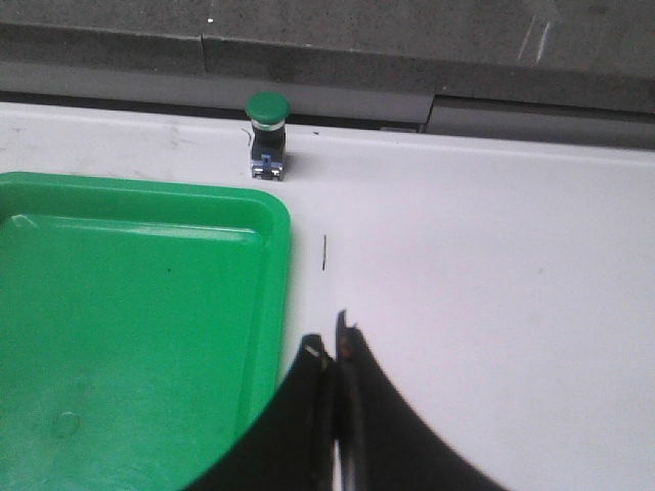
Input: gripper aperture needed for the green button?
1) 3.7 centimeters 2) 2.1 centimeters
Output: 1
Input: Can you tell how far the green button is from the camera?
1) 77.5 centimeters 2) 42.7 centimeters
Output: 2
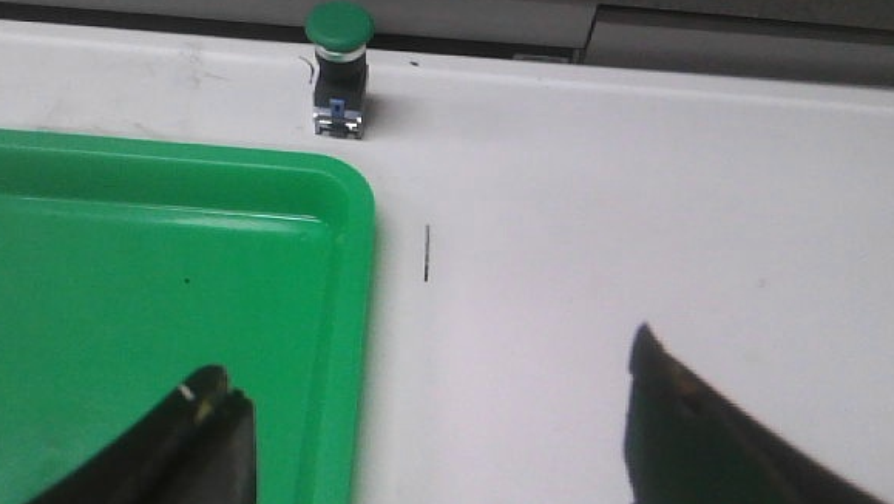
Input: Can you tell how far the green button is from the camera?
1) 41.7 centimeters 2) 83.3 centimeters 3) 29.5 centimeters 4) 59.0 centimeters
Output: 1
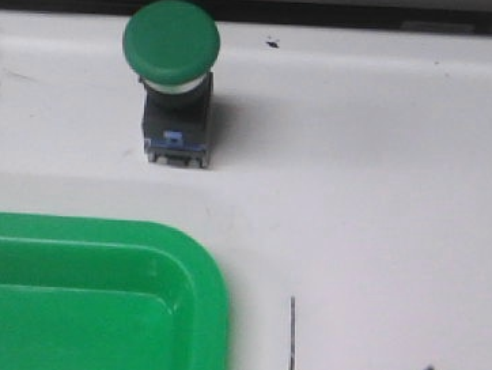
Input: Can you tell how far the green button is from the camera?
1) 51.9 centimeters 2) 26.4 centimeters
Output: 2
